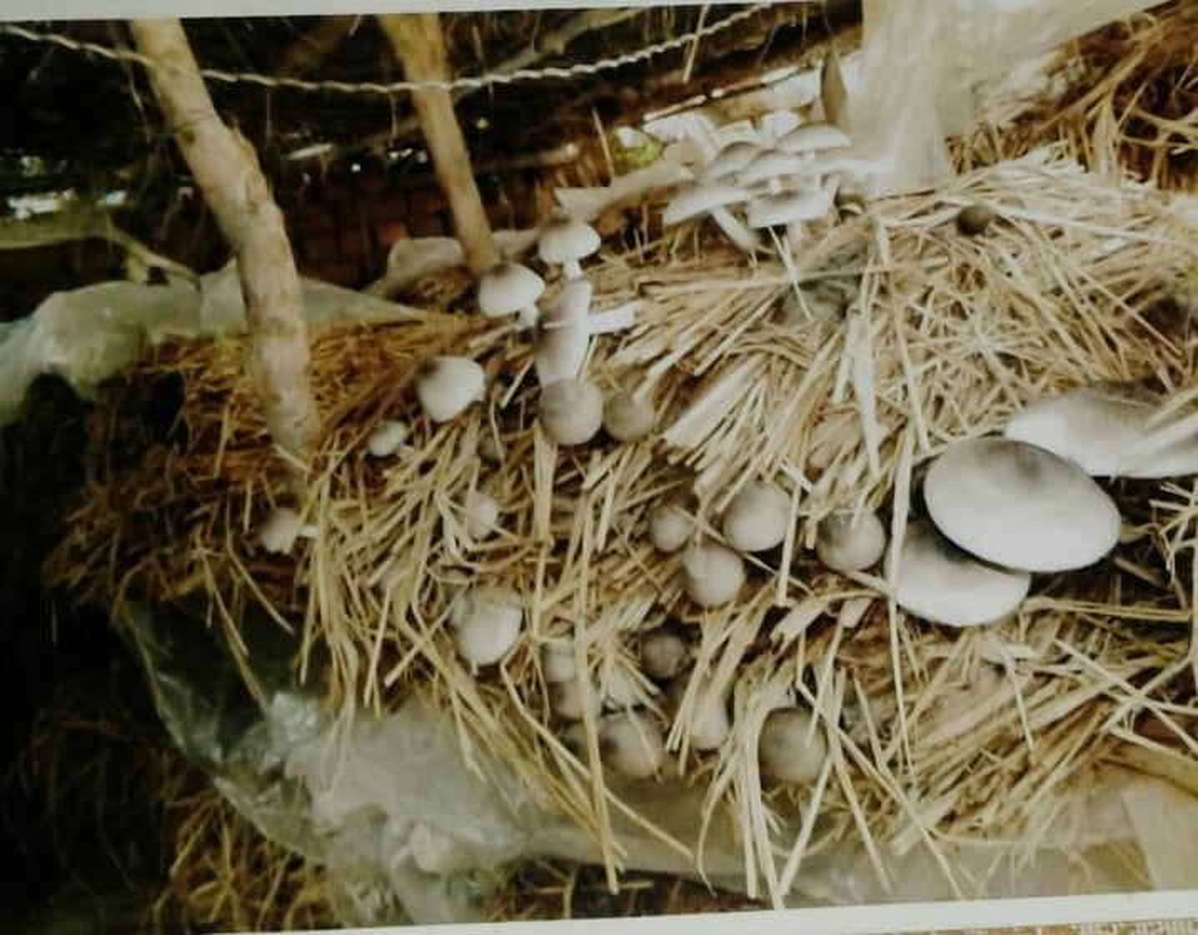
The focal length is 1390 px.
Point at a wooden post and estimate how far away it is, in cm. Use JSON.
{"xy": [242, 234], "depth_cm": 80.1}
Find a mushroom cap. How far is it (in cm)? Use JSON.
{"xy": [1020, 506], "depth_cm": 68.8}
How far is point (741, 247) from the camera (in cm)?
78.2
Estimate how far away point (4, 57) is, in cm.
81.7
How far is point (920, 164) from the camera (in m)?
0.788
